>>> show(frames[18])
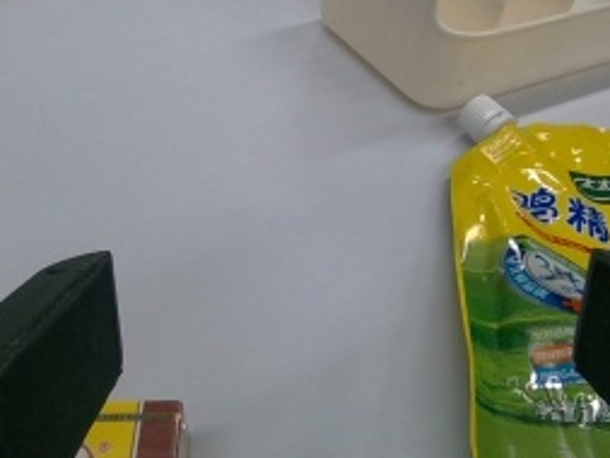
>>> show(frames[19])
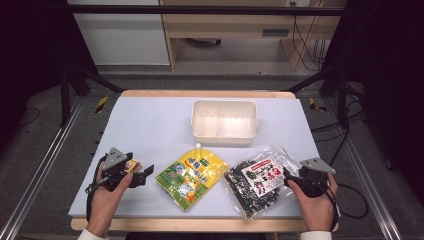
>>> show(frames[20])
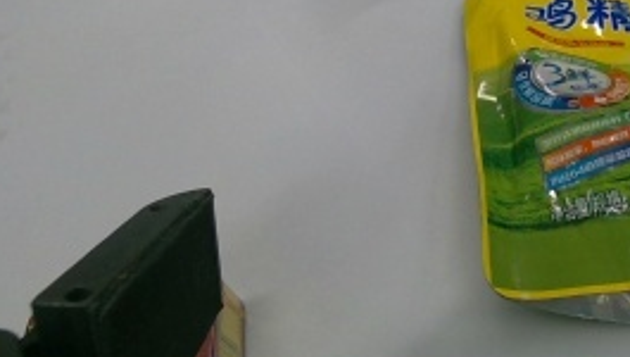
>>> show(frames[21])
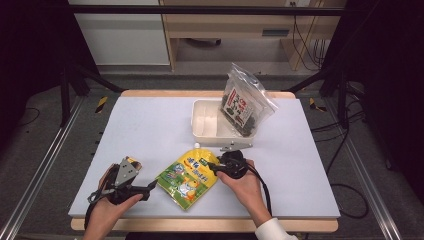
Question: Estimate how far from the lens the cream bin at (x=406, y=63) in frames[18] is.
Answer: The depth is 280 millimetres.

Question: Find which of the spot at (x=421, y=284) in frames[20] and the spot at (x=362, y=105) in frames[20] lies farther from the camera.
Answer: The spot at (x=362, y=105) in frames[20], I'd say.

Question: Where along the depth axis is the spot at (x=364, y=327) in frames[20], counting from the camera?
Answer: 160 millimetres or so.

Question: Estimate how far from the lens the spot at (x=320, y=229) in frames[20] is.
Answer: That's 186 millimetres.

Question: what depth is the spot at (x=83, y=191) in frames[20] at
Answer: About 230 millimetres.

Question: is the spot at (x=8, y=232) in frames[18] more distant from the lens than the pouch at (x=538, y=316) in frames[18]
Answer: Yes

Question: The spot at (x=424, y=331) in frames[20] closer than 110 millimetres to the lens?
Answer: No

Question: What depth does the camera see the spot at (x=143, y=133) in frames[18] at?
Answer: Looks like 261 millimetres.

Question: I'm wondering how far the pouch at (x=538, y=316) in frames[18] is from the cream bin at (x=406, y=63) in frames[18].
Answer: That's roughly 163 millimetres.

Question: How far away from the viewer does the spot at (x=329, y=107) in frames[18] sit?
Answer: 288 millimetres.

